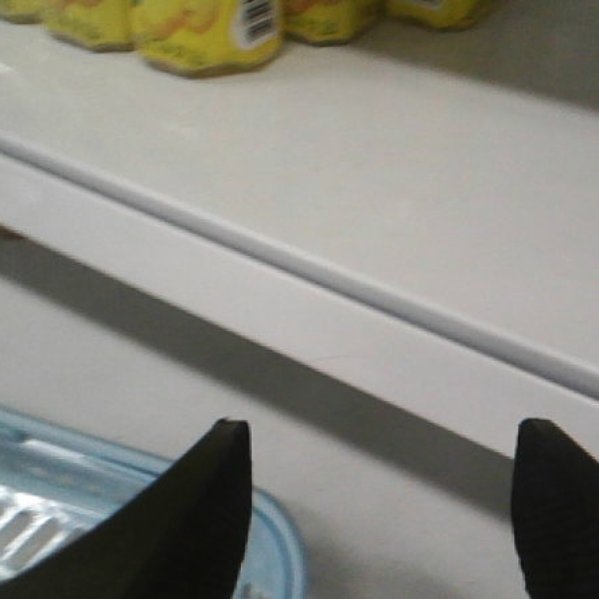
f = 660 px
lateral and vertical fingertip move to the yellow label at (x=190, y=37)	Left: 82 mm, then up: 74 mm.
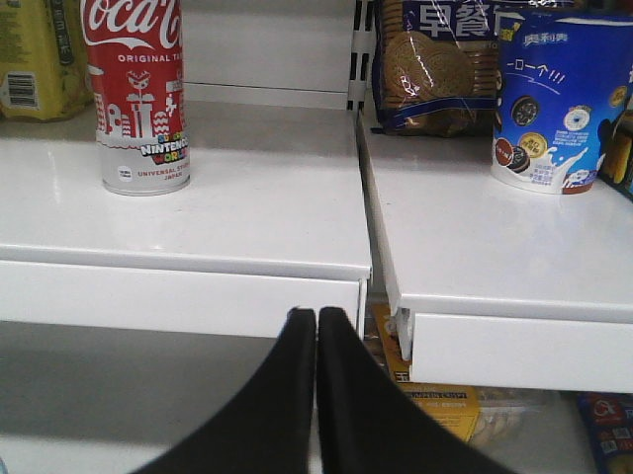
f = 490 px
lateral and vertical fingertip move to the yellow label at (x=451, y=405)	Right: 119 mm, then down: 226 mm.
